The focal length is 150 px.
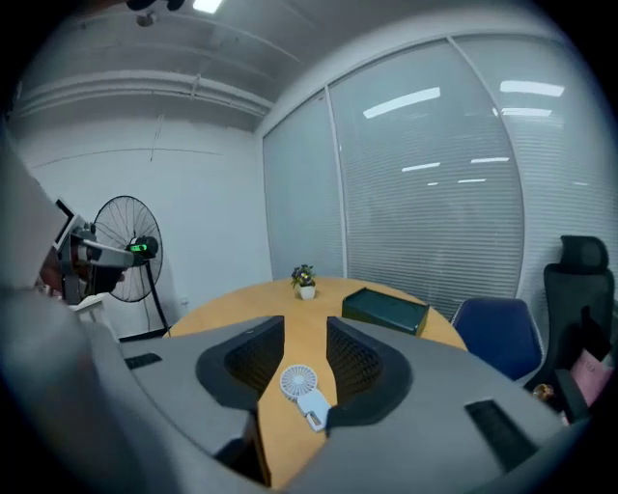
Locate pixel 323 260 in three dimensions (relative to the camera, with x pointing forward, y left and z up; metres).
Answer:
(1.240, -0.141, -0.143)

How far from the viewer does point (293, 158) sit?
1.367 m

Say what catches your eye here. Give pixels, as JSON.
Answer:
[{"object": "fan", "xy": [300, 384]}]

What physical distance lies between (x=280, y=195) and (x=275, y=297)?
1.215m

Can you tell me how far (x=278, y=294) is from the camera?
719mm

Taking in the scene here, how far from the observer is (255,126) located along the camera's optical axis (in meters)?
1.838

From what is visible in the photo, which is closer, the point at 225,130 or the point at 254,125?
the point at 225,130

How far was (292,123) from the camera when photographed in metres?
1.318

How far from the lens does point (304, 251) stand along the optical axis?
1399 mm

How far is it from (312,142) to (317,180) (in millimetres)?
386

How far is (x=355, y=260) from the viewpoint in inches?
40.24

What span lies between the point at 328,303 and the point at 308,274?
15.4 cm

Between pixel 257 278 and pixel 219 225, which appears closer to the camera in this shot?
pixel 219 225

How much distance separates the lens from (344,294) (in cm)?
65.7

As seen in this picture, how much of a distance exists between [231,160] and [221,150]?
0.205 metres

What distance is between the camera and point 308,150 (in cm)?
121.1

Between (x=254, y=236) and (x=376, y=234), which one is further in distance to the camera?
(x=254, y=236)

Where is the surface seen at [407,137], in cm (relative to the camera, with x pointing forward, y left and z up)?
(64.8, -59.5, 62.9)
